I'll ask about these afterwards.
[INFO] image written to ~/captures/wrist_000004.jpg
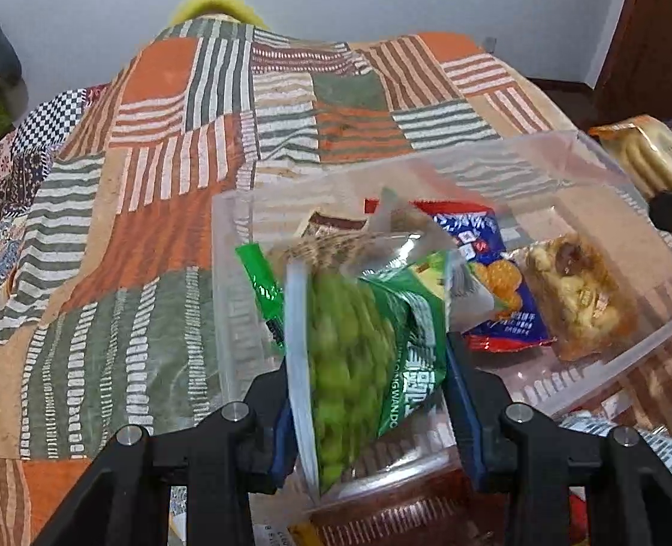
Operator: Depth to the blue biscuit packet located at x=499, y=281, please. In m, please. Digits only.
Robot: 0.168
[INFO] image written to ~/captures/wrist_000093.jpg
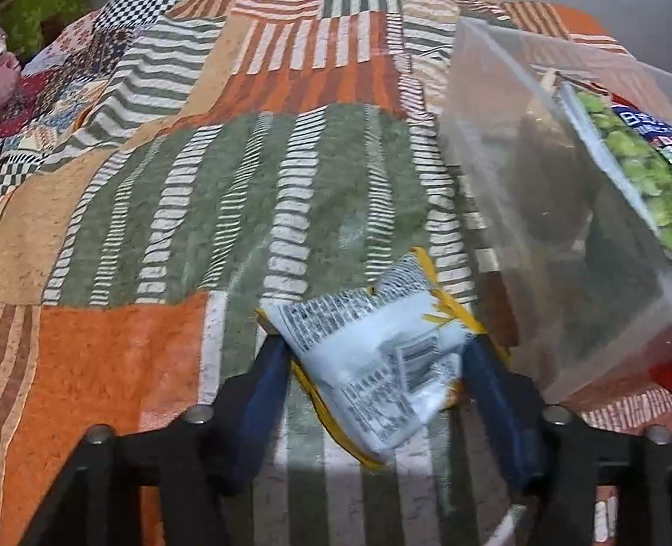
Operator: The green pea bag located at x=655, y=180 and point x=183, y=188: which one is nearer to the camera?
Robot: green pea bag located at x=655, y=180
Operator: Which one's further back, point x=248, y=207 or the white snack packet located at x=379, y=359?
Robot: point x=248, y=207
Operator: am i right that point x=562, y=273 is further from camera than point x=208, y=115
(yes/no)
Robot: No.
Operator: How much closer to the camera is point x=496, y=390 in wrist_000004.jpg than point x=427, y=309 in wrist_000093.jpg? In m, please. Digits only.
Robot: 0.033
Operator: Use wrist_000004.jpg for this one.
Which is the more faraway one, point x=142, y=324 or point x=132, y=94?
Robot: point x=132, y=94
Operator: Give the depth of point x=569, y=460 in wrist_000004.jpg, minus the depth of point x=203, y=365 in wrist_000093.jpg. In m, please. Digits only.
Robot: -0.060
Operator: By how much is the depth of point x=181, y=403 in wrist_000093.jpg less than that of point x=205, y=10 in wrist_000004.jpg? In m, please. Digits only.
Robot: 0.942
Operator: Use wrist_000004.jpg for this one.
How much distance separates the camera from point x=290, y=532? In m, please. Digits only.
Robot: 0.141
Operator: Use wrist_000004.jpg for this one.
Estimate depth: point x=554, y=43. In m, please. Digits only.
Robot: 1.464
